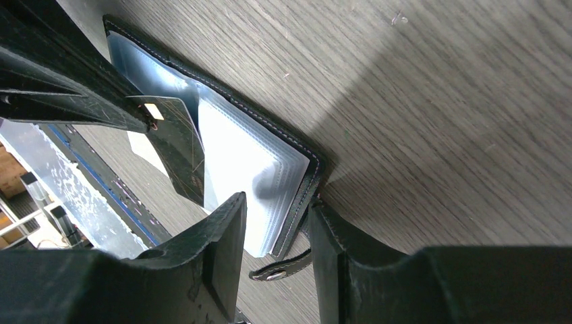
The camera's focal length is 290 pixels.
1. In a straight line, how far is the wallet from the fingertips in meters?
0.045 m
